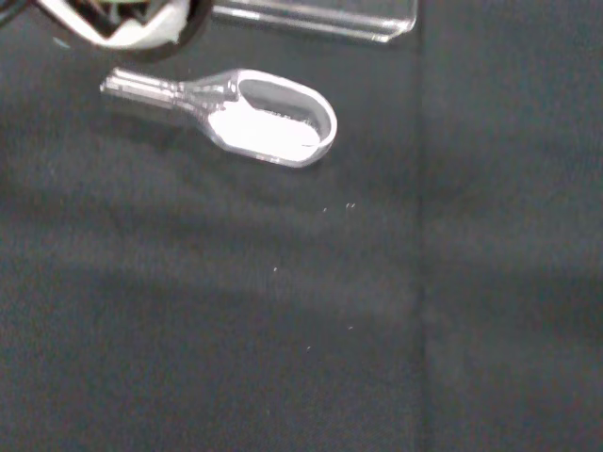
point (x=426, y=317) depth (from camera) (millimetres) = 220
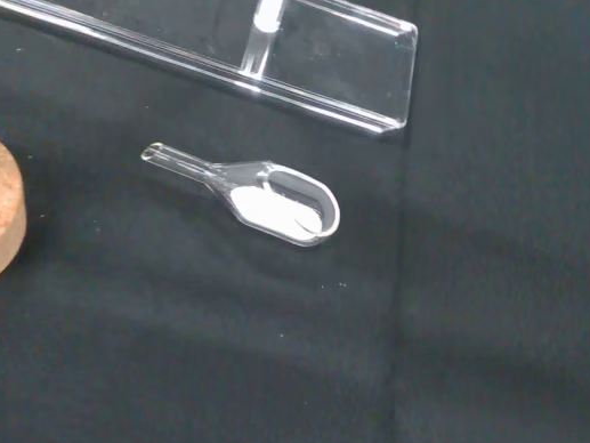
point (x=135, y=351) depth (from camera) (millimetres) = 311
